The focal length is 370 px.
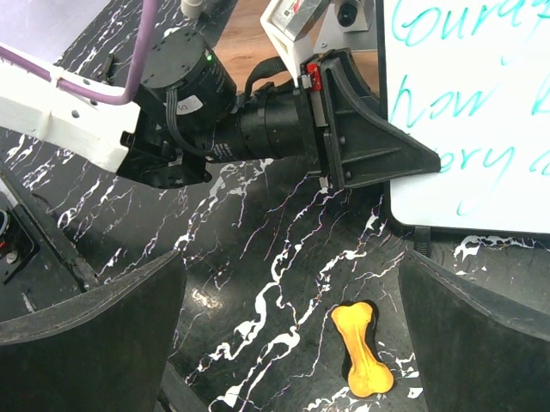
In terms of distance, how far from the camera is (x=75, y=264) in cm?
51.6

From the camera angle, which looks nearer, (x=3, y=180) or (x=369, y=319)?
(x=369, y=319)

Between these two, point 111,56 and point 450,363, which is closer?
point 450,363

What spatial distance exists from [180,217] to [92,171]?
8.22 inches

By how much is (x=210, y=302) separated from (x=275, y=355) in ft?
0.31

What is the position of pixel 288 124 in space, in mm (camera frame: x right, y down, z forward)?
(11, -64, 295)

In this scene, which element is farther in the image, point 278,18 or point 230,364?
point 230,364

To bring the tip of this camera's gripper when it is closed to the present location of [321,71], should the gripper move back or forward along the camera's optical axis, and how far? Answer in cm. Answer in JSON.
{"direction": "forward", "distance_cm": 11.5}

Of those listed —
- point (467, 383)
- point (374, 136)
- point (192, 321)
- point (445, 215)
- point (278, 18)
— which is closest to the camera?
point (467, 383)

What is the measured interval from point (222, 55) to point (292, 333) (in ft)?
1.35

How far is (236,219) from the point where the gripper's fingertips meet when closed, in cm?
29.0

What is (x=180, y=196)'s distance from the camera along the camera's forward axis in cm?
48.6

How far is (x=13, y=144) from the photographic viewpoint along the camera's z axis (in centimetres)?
71.9

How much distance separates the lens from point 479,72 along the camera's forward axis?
0.26m

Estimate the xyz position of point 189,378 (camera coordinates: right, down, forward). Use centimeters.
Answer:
(-8.5, 17.4, 37.6)

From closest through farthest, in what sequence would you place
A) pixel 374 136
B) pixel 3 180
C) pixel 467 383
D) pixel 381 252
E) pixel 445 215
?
pixel 467 383 → pixel 374 136 → pixel 445 215 → pixel 381 252 → pixel 3 180

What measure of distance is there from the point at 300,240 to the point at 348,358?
4.92 inches

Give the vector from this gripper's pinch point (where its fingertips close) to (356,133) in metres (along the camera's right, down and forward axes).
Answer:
(0.063, -0.076, 0.140)

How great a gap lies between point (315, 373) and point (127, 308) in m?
0.27

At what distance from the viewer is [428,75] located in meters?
0.27

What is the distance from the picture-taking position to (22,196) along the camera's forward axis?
630 mm

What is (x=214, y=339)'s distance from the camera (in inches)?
15.09

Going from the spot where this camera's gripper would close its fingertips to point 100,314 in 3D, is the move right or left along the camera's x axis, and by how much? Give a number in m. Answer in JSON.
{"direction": "left", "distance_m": 0.040}

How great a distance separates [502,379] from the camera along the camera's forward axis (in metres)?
0.07

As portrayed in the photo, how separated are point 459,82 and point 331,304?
0.714 feet

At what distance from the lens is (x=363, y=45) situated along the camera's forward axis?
45.1 centimetres

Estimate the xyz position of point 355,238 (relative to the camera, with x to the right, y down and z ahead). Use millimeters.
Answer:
(80, 32, 367)
